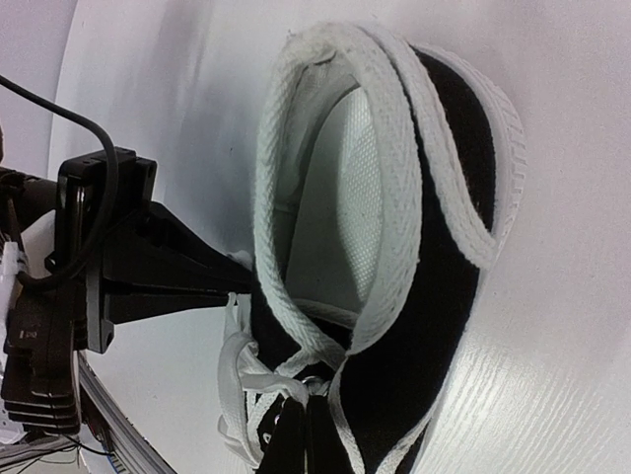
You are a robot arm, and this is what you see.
Estimate the camera's range to point x=297, y=374.
Its depth is about 10.3cm.
camera distance: point x=151, y=164 less than point x=598, y=153?
Nope.
What is the depth value of point x=545, y=177?
10.3cm from the camera.
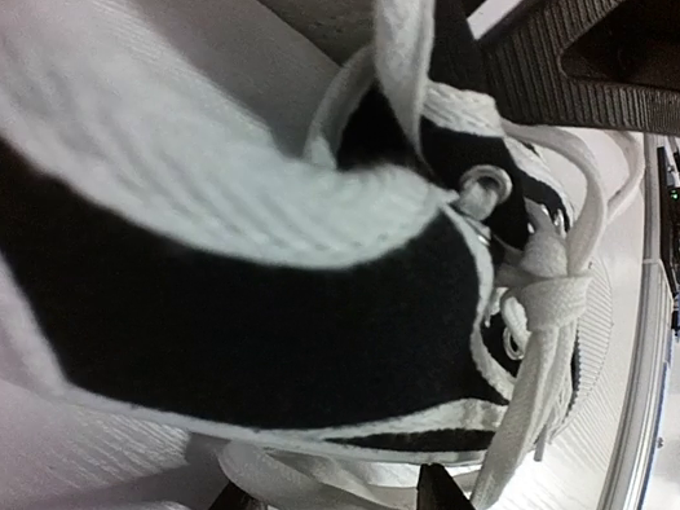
Estimate the camera's range to point x=628, y=100.
Its depth is about 6.7cm.
camera distance: point x=544, y=386 less than point x=197, y=27?
Yep.
What is the depth value of point x=23, y=487?
6.4cm from the camera.
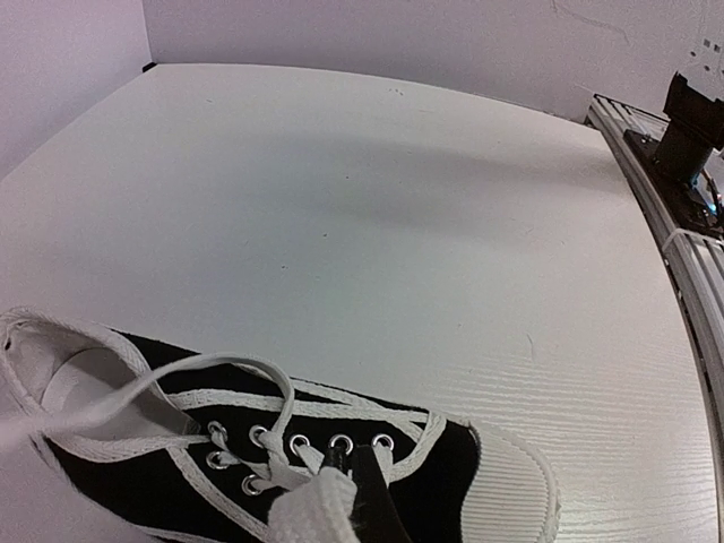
Estimate the camera's range to point x=224, y=351.
Its depth is about 20.5cm.
camera distance: point x=188, y=464 less than point x=497, y=147?
Yep.
What is the depth value of point x=362, y=283?
24.2cm from the camera.
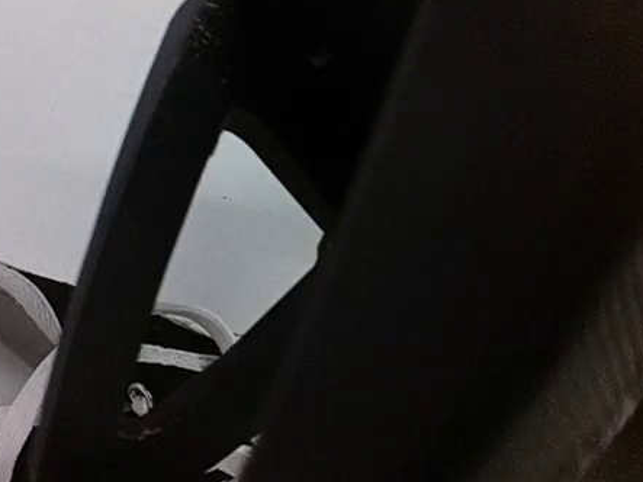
Estimate the camera's range to point x=148, y=389.
Its depth is about 12.0cm.
camera distance: point x=7, y=302 less than point x=320, y=64?
Nope.
What is the depth value of point x=248, y=341?
8.0cm from the camera.
